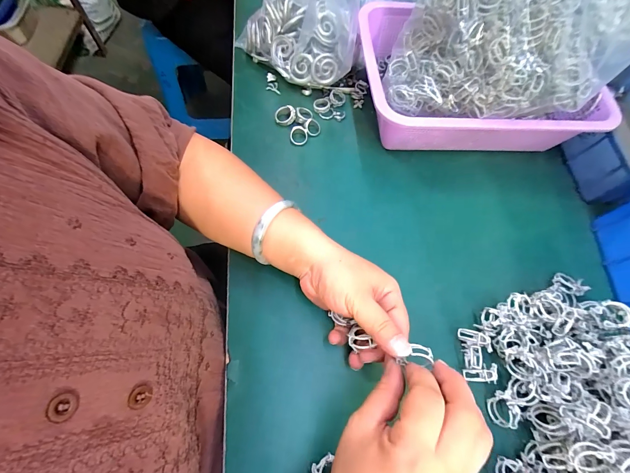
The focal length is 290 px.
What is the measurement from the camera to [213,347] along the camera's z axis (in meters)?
0.253

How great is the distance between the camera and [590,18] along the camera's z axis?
1.759ft

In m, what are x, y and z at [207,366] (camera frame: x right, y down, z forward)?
(-0.091, 0.110, 0.243)

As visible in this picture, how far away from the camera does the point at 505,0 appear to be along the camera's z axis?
0.923 feet

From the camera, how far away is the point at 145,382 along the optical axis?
0.172 m

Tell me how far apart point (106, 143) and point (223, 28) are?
0.627 m

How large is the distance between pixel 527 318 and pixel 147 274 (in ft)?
1.128

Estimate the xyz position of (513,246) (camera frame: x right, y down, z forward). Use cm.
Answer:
(23.7, 1.2, 34.3)

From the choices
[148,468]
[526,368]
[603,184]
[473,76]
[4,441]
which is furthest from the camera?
[603,184]

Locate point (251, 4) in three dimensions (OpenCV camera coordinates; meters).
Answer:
(-0.121, -0.442, 0.546)

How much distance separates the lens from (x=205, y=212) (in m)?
0.284

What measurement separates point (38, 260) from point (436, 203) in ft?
1.204

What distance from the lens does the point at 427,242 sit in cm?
34.3

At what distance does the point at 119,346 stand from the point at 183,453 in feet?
0.274

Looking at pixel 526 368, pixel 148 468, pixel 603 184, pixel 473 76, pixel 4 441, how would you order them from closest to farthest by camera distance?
pixel 4 441
pixel 148 468
pixel 526 368
pixel 473 76
pixel 603 184

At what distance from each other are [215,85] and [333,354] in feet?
4.869

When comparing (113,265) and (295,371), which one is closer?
(113,265)

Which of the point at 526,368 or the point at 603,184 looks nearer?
the point at 526,368

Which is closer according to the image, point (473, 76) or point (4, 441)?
point (4, 441)

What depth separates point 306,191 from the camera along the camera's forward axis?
369mm

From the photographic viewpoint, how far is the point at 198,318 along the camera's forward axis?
23.1 cm

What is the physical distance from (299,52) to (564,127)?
1.106 feet

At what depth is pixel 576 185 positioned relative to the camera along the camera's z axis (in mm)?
396
